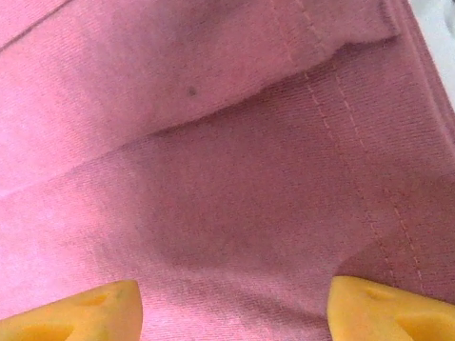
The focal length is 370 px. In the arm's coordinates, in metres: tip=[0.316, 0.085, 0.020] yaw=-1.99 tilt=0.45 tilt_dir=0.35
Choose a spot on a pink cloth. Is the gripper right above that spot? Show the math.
Pink cloth: at (198, 111)
Going straight down, the gripper lands at: (242, 286)
Error right in the image ~ -0.011 m
Error up in the image ~ 0.047 m
Image right, in the arm's axes = (cos(yaw), sin(yaw)) = (cos(-1.99), sin(-1.99)) = (-0.407, -0.913)
Image up, in the arm's axes = (-sin(yaw), cos(yaw)) = (0.913, -0.407)
Move = error right * image right + error up * image up = -0.011 * (-0.407, -0.913) + 0.047 * (0.913, -0.407) = (0.047, -0.009) m
Goal = tip + move = (0.316, 0.085) + (0.047, -0.009) = (0.363, 0.076) m
Length of the move = sqrt(0.047**2 + (-0.009)**2) = 0.048 m
Lined up (within 0.02 m)? 0.048 >= 0.02, so no
